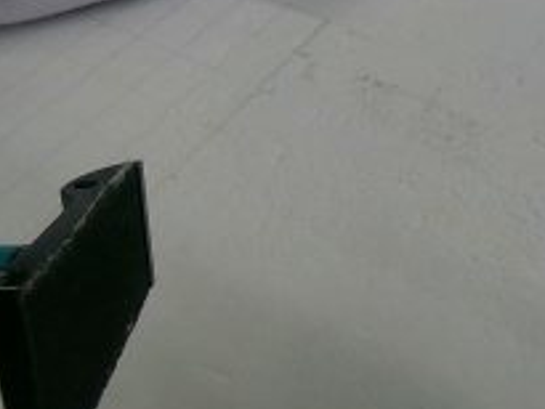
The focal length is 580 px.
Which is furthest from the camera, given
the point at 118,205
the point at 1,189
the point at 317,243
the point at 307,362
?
the point at 1,189

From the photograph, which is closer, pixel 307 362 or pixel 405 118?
pixel 307 362

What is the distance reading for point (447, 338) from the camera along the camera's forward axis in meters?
0.142

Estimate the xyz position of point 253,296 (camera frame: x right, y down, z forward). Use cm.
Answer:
(-0.5, 2.4, 15.3)

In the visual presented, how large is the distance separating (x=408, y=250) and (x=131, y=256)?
0.087m

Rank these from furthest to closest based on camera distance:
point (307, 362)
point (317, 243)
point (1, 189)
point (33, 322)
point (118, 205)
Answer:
point (1, 189), point (317, 243), point (307, 362), point (118, 205), point (33, 322)

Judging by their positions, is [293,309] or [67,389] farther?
[293,309]

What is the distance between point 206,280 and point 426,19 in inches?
5.45

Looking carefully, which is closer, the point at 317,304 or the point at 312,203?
the point at 317,304

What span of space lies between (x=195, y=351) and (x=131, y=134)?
0.081 m

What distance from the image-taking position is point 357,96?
0.648ft

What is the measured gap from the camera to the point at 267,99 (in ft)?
0.652

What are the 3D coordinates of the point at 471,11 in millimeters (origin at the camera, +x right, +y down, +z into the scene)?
(80, -77, 224)

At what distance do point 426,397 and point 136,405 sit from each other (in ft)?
0.220

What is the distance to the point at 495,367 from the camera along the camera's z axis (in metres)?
0.137

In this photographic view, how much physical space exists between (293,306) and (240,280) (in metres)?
0.016

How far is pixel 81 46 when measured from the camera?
0.224 metres

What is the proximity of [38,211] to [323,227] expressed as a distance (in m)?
0.084

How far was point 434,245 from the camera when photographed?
6.24 inches

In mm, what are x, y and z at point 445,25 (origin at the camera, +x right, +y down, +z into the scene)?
(68, -70, 219)

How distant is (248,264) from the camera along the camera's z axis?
159mm

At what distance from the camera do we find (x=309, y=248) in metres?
0.161

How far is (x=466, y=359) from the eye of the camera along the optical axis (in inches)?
5.45
